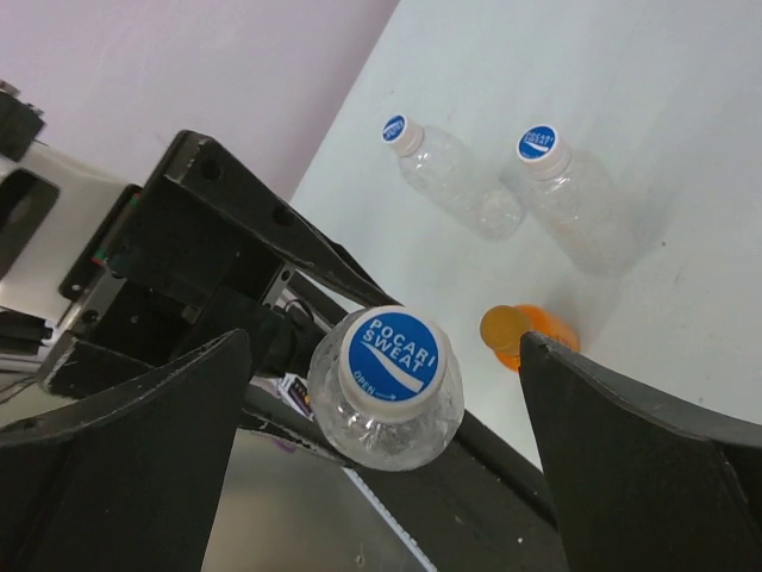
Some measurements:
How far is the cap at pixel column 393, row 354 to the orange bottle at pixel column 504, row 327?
Measured in 3D, the distance from the cap at pixel column 393, row 354 to the orange bottle at pixel column 504, row 327 is 279mm.
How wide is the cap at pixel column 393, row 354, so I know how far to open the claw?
The width of the cap at pixel column 393, row 354 is 29mm.
